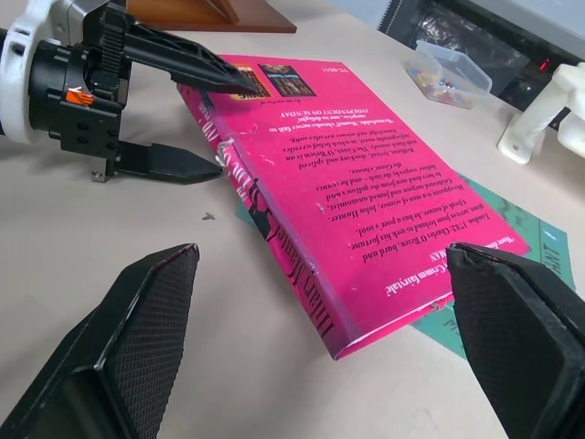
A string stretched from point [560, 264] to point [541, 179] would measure 0.210 m.
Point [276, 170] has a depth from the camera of 0.212 m.
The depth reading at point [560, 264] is 0.305 m.
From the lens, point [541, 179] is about 0.466 m away.
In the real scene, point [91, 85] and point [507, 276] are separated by 0.199 m, point to point.
